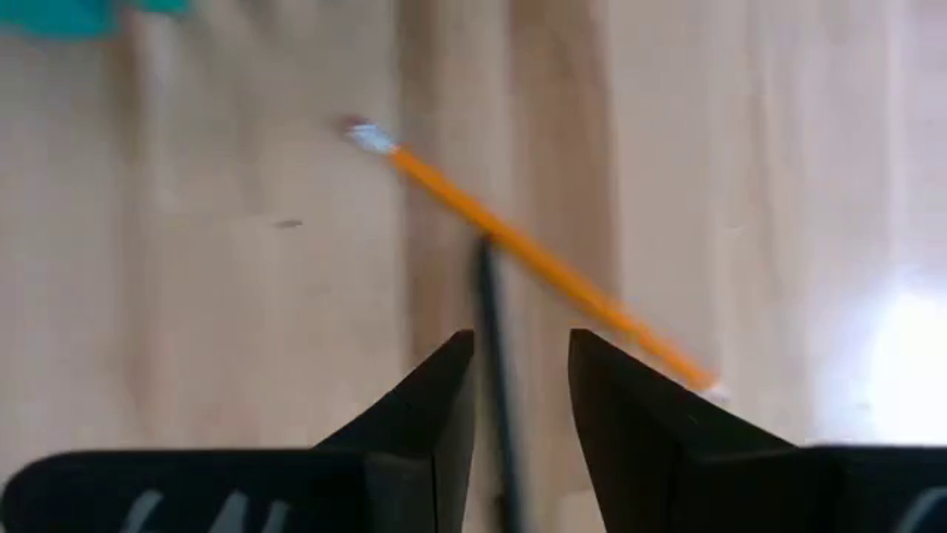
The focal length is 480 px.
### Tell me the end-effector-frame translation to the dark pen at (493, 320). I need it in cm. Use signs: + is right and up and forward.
[-0.6, -2.9, 7.2]

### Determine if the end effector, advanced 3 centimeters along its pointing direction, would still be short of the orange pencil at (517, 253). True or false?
true

